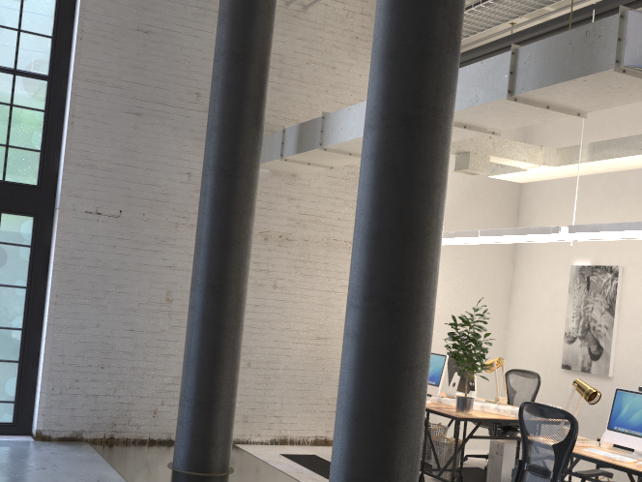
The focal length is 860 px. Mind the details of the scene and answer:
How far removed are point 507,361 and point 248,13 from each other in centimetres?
546

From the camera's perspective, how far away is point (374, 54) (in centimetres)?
514

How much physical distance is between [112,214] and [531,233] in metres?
4.11

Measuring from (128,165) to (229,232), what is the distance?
1.69 m

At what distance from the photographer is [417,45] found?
497 cm

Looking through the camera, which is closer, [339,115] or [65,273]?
[339,115]

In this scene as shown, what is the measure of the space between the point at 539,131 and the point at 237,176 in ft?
15.2

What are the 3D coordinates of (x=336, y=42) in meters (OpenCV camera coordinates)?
(0.18, -2.23, 9.80)

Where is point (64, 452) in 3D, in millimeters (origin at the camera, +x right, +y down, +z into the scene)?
(-2391, 1966, 7833)

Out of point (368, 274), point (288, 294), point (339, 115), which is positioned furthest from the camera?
point (288, 294)

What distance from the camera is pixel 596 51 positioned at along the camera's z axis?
4.74m

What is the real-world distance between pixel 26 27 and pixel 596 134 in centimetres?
624

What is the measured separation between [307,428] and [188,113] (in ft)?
12.1

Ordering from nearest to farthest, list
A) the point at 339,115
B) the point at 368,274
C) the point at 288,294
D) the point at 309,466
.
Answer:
the point at 368,274 → the point at 339,115 → the point at 309,466 → the point at 288,294

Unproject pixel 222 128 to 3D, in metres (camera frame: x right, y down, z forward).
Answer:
(-0.88, -1.01, 7.75)

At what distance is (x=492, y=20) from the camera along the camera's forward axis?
348 inches

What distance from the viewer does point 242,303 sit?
777 cm

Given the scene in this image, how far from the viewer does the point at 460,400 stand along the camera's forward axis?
25.4 ft

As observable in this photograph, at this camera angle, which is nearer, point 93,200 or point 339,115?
point 339,115

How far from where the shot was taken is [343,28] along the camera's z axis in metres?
9.84

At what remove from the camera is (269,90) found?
9429 millimetres

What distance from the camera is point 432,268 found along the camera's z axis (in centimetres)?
498

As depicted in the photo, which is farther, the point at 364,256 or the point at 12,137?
the point at 12,137
